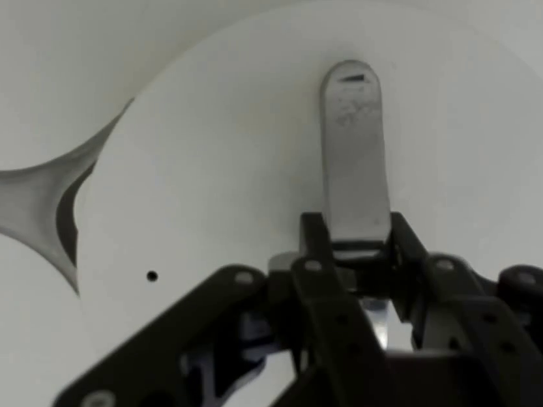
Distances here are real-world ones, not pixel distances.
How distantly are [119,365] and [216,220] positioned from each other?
0.308ft

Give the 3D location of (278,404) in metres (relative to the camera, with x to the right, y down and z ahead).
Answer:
(0.001, 0.036, 0.086)

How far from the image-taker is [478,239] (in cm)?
18.3

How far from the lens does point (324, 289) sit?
0.115 meters

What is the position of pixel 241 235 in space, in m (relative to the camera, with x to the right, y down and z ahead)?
(-0.011, 0.012, 0.182)

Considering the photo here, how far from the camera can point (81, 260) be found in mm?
180

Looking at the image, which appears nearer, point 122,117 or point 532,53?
point 122,117

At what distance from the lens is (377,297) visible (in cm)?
15.3

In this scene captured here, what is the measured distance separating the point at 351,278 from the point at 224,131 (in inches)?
2.73

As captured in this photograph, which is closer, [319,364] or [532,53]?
[319,364]

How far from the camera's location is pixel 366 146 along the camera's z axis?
0.158 metres

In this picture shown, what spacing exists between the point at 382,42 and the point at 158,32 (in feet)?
0.536

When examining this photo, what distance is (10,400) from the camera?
33.2 centimetres

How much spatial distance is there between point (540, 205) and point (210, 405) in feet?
0.469

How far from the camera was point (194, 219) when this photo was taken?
7.09 inches

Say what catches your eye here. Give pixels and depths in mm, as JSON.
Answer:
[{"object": "grey metal strap handle", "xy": [354, 146], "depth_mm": 158}, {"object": "white lid", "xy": [207, 153], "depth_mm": 176}]

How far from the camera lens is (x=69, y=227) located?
19.1cm

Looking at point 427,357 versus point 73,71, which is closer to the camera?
point 427,357
